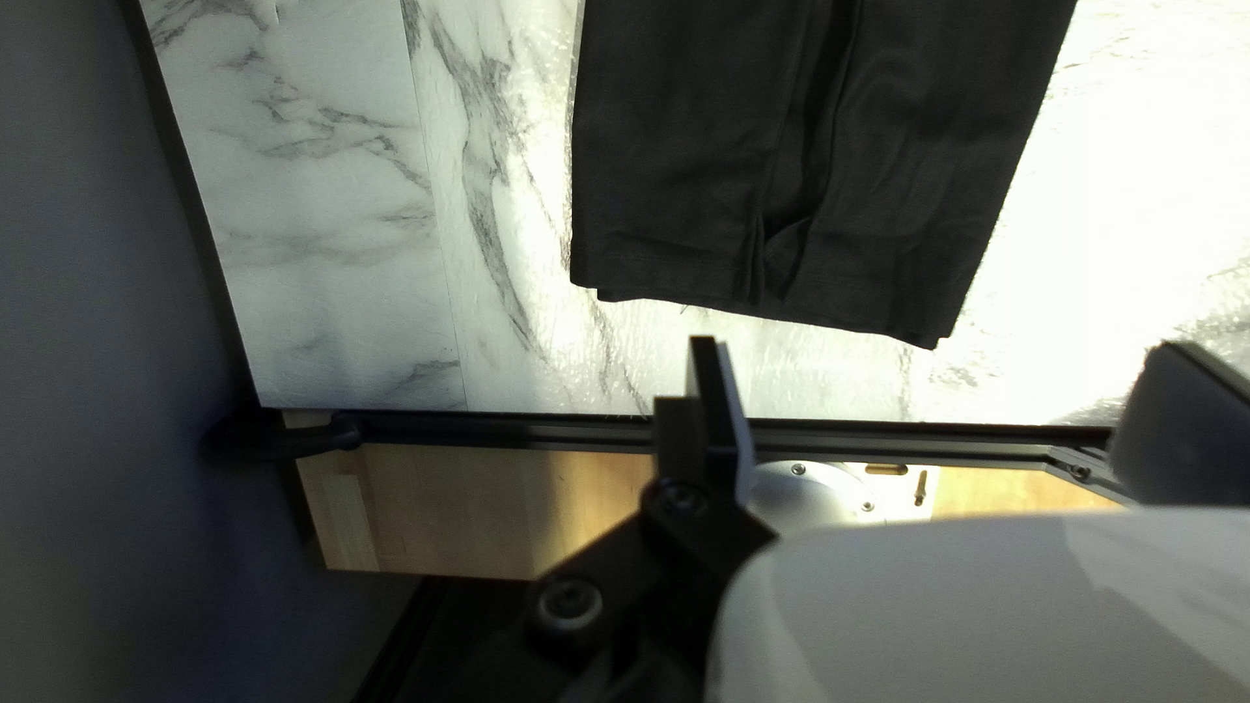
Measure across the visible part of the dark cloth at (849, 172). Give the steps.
Actual size ≈ 23.7 cm
Endpoints: (572, 171), (1012, 174)
Size in pixels = √((1012 − 572)² + (174 − 171)²) = 440 px
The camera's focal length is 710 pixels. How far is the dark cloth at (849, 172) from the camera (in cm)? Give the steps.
Distance = focal length × actual size ÷ size in pixels = 710 × 23.7 ÷ 440 = 38.2 cm
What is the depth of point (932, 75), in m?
0.364
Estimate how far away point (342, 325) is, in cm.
48.6
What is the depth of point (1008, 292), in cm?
41.9
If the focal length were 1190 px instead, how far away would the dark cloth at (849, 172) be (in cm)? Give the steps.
Distance = focal length × actual size ÷ size in pixels = 1190 × 23.7 ÷ 440 = 64.1 cm
